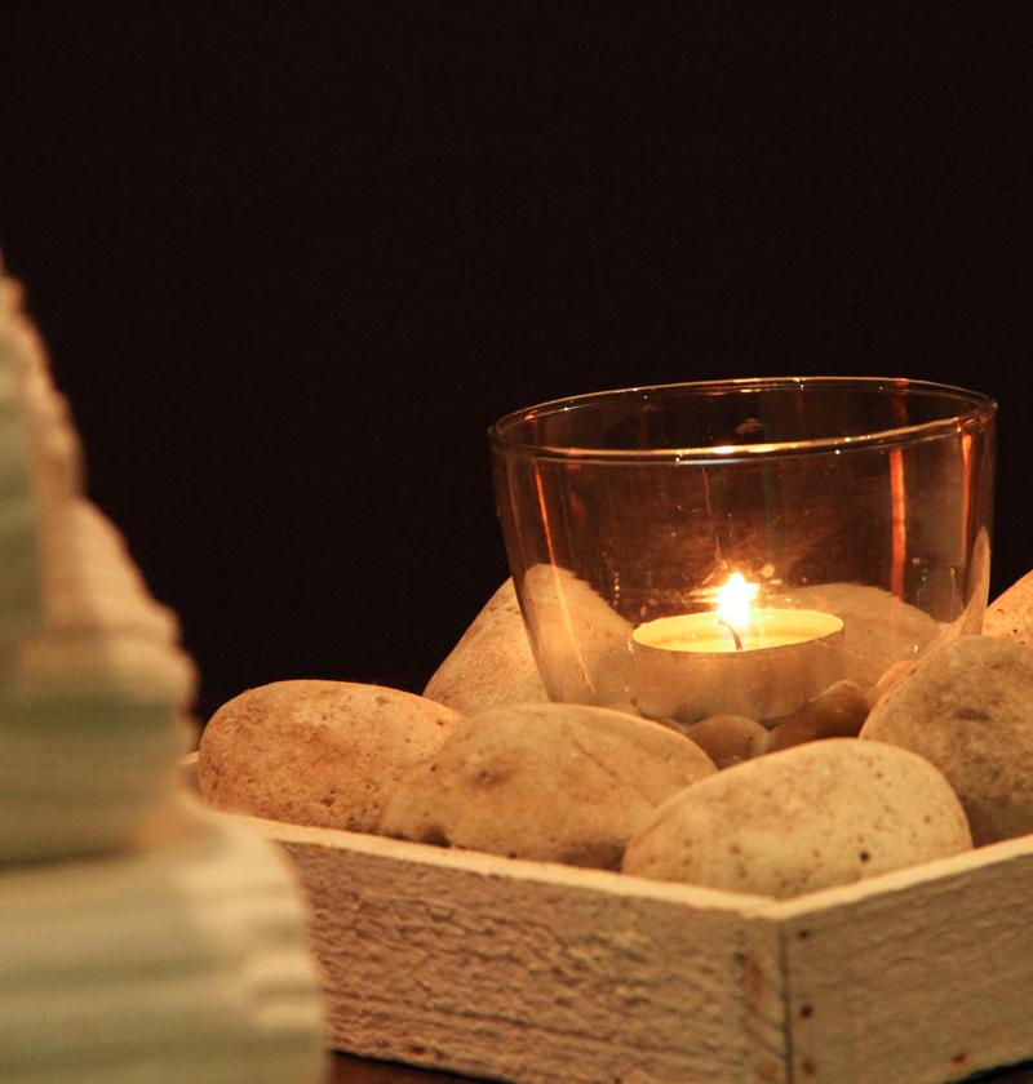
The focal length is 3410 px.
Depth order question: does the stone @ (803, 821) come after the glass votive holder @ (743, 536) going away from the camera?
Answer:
No
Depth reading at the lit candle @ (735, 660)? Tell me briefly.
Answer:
The scene depth at the lit candle @ (735, 660) is 62.3cm.
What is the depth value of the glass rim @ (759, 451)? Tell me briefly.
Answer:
The camera is separated from the glass rim @ (759, 451) by 61.5cm.
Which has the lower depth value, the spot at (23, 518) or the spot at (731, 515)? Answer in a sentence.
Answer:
Of the two, the spot at (23, 518) and the spot at (731, 515), the one nearest the camera is the spot at (23, 518).
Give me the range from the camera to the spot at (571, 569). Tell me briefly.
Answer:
The spot at (571, 569) sits 63.7cm from the camera.
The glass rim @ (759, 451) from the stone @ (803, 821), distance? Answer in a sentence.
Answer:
The actual distance between the glass rim @ (759, 451) and the stone @ (803, 821) is close to 10.5cm.
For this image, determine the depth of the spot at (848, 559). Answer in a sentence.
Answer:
Seen from the camera, the spot at (848, 559) lies at a depth of 62.8cm.
